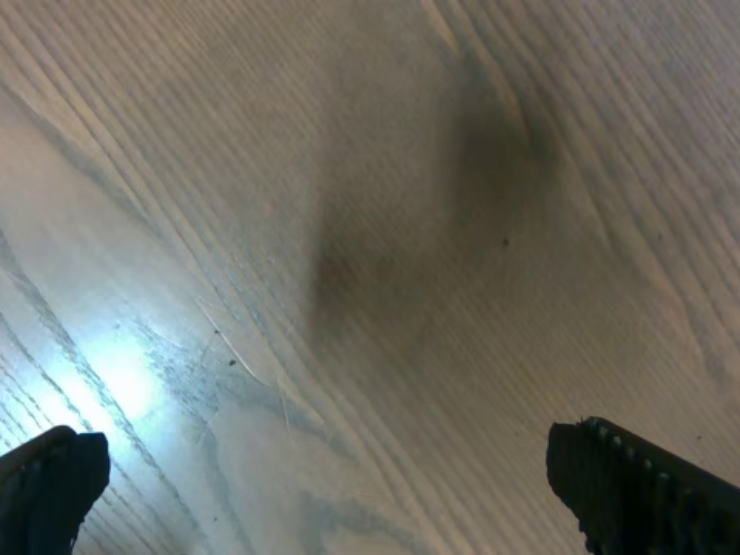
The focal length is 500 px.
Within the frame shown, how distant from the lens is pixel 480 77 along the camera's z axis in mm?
273

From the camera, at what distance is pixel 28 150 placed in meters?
0.228

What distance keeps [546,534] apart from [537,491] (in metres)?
0.024

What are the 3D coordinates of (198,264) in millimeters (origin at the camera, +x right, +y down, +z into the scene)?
(-86, -7, 243)

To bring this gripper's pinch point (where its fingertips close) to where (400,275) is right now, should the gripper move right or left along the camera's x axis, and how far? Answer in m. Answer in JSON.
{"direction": "right", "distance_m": 0.024}

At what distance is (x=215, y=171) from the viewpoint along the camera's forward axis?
24.6 centimetres

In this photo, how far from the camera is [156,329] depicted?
239 mm

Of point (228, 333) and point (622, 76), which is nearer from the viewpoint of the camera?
point (228, 333)

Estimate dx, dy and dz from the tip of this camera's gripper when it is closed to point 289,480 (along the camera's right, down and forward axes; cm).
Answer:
(-3.2, 6.9, 15.6)

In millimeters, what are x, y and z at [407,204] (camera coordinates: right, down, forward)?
(19, -38, 264)

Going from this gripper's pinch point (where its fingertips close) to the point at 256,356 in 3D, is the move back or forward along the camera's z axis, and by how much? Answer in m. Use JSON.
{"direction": "forward", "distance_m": 0.153}

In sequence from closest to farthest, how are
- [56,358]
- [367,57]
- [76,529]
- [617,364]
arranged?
1. [76,529]
2. [56,358]
3. [367,57]
4. [617,364]

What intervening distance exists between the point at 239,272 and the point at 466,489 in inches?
6.48

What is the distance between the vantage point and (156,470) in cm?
23.8

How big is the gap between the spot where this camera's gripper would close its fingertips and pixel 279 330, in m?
0.161

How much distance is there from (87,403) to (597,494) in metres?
0.228

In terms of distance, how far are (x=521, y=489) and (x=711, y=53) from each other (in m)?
0.268

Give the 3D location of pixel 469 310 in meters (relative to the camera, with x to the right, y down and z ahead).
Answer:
(0.052, 0.017, 0.270)

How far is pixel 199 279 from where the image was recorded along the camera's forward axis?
24.3 centimetres

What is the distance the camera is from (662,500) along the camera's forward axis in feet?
0.240

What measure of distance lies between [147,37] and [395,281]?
175mm

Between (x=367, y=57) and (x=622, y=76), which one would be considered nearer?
(x=367, y=57)

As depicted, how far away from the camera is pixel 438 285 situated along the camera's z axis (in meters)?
0.267

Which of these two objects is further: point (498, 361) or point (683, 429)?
point (683, 429)

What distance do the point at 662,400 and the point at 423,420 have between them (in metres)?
0.137

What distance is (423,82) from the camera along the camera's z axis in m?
0.267

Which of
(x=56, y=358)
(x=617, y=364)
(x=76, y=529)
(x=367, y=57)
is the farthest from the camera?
(x=617, y=364)
